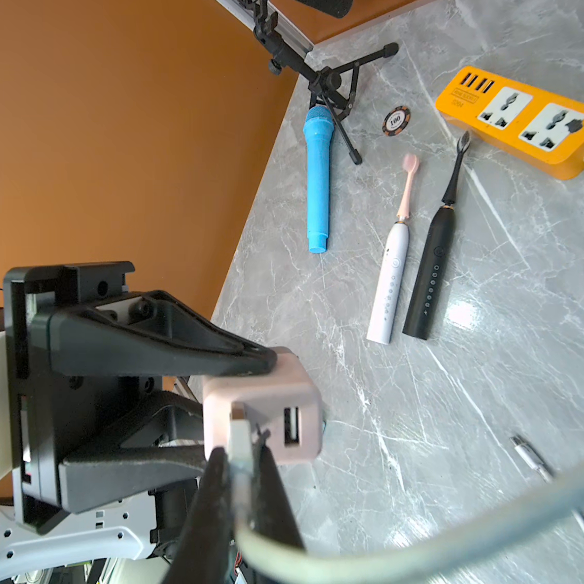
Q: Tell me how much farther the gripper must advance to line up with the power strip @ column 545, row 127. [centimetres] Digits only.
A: 26.7
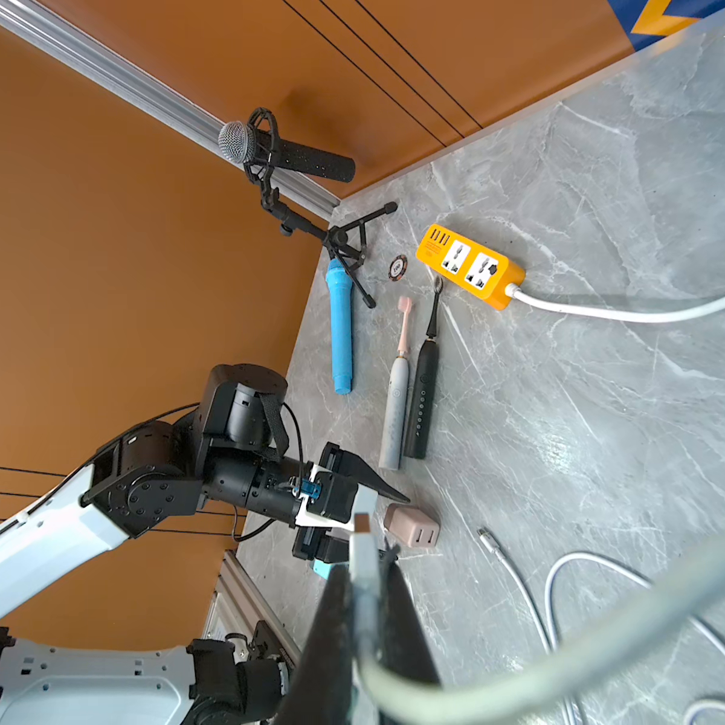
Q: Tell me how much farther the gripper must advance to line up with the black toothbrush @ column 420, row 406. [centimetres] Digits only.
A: 34.6
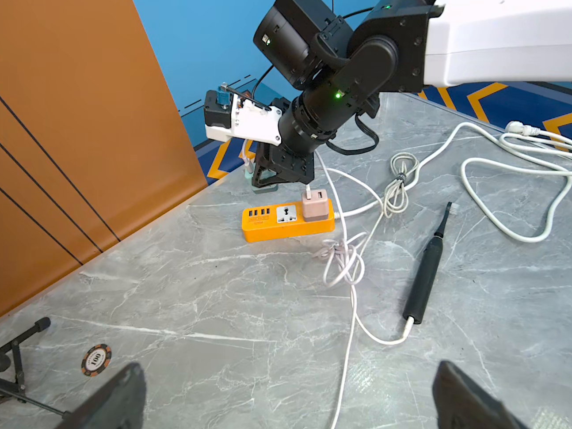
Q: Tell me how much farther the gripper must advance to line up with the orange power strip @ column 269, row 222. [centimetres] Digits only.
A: 37.8
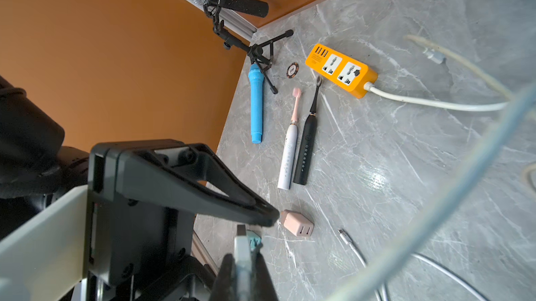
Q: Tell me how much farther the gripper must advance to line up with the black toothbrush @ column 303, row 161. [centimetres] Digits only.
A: 32.3
